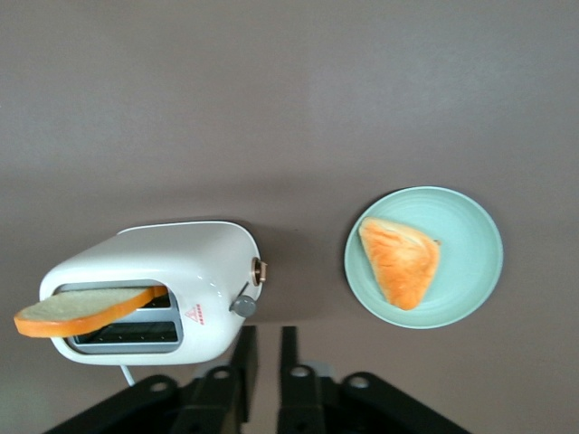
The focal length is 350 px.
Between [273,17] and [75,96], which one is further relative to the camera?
[75,96]

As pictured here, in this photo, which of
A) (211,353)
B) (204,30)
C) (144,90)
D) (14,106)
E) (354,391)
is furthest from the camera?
(14,106)

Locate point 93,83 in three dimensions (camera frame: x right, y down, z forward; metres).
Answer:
(-0.280, -0.188, 0.483)

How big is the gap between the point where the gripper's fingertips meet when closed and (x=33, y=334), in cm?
27.1

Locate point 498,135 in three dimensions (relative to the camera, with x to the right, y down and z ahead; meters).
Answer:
(0.252, -0.102, 0.427)

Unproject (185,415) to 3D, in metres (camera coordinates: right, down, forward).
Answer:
(-0.025, 0.046, 0.080)

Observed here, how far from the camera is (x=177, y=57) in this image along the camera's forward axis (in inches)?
18.05

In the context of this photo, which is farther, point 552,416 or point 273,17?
point 552,416

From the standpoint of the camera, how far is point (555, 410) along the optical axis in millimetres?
502

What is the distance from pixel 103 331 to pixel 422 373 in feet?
1.462

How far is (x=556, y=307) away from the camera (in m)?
0.467

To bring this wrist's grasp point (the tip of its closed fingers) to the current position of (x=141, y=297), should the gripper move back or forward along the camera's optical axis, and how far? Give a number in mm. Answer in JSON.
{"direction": "forward", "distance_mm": 203}

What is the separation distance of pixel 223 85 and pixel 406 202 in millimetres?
286

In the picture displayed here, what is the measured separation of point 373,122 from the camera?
443 millimetres

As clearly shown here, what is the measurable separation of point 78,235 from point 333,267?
401mm

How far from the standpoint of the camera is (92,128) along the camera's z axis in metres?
0.499

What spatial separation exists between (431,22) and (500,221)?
0.262 m

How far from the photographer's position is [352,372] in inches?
20.99

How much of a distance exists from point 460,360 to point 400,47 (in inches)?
17.26

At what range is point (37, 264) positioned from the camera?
56.8cm

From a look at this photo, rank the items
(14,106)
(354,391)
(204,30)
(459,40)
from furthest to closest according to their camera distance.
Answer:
1. (14,106)
2. (204,30)
3. (459,40)
4. (354,391)

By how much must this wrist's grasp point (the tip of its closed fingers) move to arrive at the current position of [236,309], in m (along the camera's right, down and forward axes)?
(-0.050, 0.044, 0.213)

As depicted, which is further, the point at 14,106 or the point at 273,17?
the point at 14,106

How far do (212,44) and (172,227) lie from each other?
0.813ft

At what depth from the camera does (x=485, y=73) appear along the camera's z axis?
0.413m

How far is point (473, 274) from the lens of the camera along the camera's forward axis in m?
0.461

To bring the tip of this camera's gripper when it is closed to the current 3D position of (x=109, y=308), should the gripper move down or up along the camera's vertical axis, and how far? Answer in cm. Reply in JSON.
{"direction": "down", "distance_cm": 3.2}
